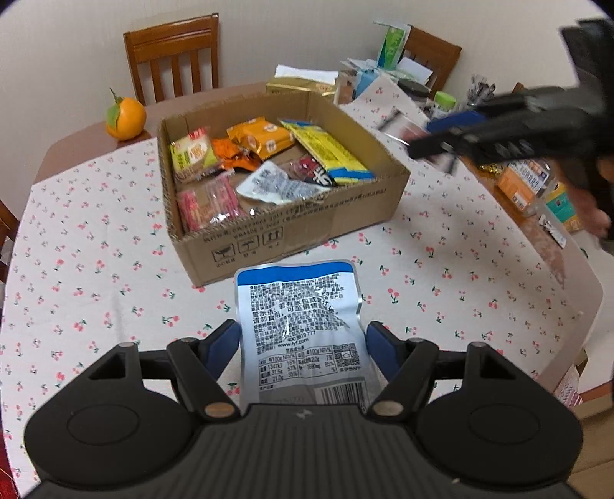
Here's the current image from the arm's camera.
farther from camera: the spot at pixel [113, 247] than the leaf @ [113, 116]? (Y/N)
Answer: N.
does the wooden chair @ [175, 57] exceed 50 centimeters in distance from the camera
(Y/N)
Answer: Y.
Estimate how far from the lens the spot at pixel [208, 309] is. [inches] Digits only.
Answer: 10.3
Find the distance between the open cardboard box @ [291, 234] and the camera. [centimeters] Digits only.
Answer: 27.3
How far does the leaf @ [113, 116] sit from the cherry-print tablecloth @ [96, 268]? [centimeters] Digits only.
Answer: 28.9
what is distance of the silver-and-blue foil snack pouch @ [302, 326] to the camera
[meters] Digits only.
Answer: 0.147
